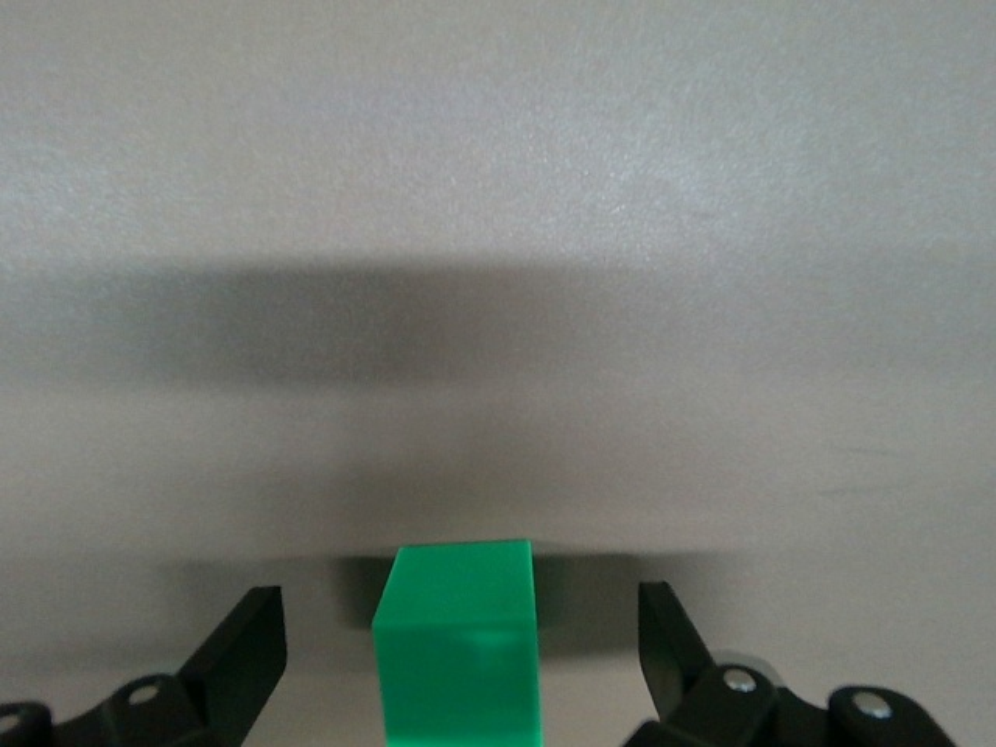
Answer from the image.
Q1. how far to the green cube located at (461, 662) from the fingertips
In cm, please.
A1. 3.5 cm

